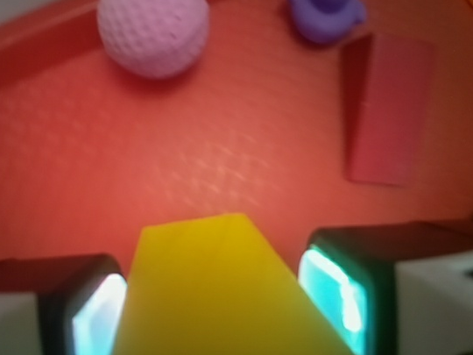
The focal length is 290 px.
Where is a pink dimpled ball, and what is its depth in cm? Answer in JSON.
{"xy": [152, 9], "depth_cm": 8.5}
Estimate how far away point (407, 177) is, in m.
0.12
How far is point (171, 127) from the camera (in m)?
0.12
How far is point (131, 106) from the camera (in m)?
0.12
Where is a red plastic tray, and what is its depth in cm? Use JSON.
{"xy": [74, 152], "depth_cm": 11.4}
